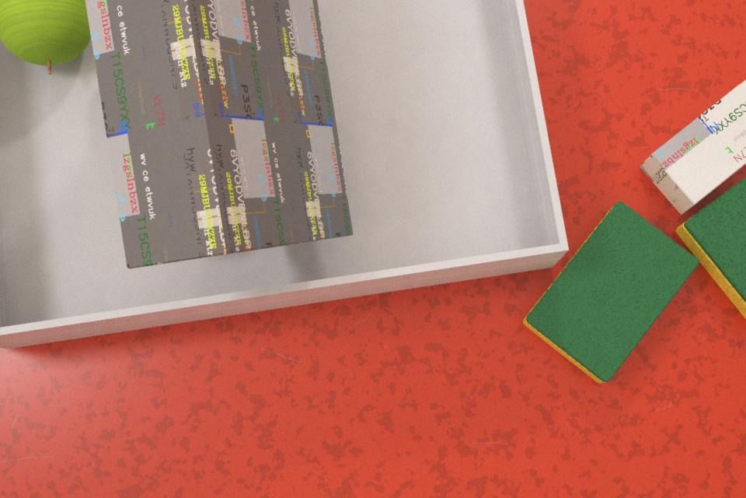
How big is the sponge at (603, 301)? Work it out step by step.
Real size ≈ 11.1 cm
Opposite edges: (563, 354), (659, 230)
Size in the image = √((659 − 563)² + (354 − 230)²) = 157 px
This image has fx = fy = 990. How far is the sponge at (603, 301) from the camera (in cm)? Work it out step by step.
Distance = focal length × real size / size in the image = 990 × 11.1 / 157 = 70.0 cm
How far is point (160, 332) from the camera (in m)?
0.716
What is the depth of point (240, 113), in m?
0.563
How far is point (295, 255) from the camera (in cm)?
71.9
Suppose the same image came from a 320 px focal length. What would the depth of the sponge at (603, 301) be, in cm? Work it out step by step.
Distance = focal length × real size / size in the image = 320 × 11.1 / 157 = 22.6 cm
